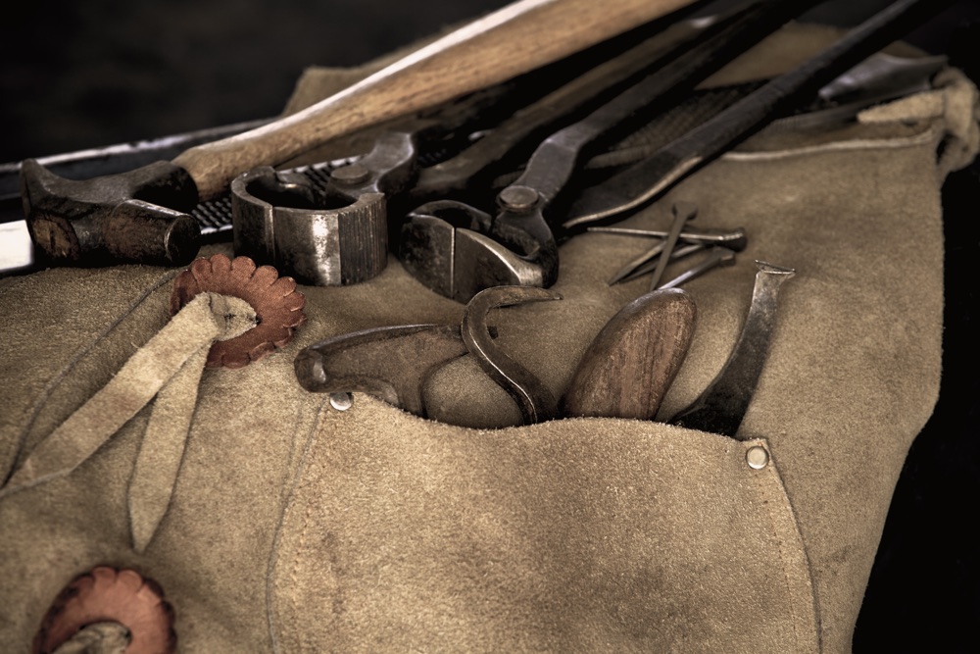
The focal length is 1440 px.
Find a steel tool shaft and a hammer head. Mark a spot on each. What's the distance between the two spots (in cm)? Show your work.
Steel tool shaft: pixel (740, 361), depth ~ 72.9 cm
Hammer head: pixel (113, 216), depth ~ 70.5 cm
Offset across the image ~ 31.9 cm
Depth offset = 72.9 - 70.5 = 2.4 cm
Distance = sqrt(offset across the image**2 + depth offset**2) = sqrt(31.9**2 + 2.4**2) = 32.0 cm
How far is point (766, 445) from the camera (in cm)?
69.9
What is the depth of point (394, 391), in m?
0.662
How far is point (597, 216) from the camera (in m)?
0.817
